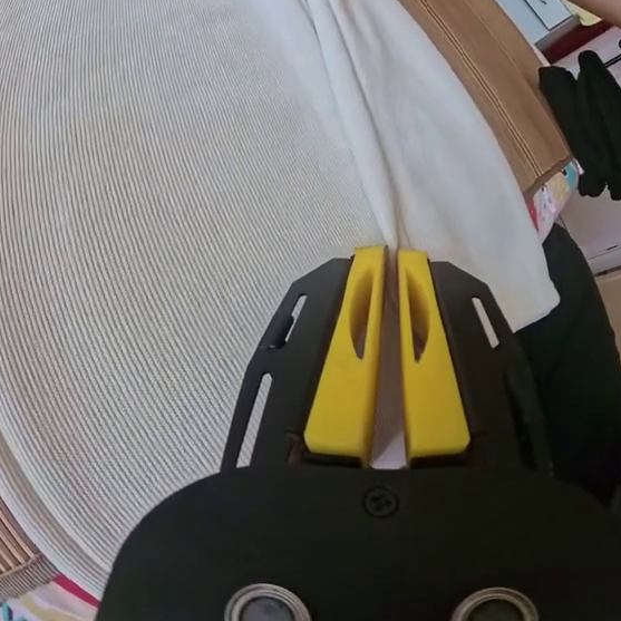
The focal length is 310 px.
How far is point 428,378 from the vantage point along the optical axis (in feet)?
0.244

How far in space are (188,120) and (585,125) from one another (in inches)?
30.03

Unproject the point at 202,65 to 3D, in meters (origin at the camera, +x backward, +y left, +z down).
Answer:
(-0.112, 0.057, -0.105)

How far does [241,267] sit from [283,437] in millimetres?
62

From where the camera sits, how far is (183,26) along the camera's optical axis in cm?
10.9

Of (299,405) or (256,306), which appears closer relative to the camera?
(299,405)

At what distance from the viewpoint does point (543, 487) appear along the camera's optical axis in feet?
0.143

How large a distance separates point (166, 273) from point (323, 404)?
66 millimetres

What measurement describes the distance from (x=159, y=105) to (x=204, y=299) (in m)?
0.079

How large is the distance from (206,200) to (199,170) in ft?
0.042

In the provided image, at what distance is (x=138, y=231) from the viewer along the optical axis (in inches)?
3.89

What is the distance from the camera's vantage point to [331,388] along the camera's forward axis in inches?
3.07

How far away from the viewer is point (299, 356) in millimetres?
85

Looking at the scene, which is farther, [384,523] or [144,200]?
[144,200]

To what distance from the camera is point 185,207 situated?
105 millimetres

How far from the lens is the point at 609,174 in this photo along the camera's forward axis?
0.424 meters

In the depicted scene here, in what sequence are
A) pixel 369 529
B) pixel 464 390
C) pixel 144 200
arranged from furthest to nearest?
1. pixel 144 200
2. pixel 464 390
3. pixel 369 529

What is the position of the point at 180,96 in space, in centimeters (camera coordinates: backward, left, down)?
(-10.7, 6.0, -8.3)

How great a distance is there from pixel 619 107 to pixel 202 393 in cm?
83.5

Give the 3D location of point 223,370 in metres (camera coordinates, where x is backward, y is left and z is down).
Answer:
(-0.104, 0.029, 0.020)

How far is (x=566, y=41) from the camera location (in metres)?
0.866

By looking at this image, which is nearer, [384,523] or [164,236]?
[384,523]

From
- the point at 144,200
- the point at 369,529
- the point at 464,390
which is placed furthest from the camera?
the point at 144,200
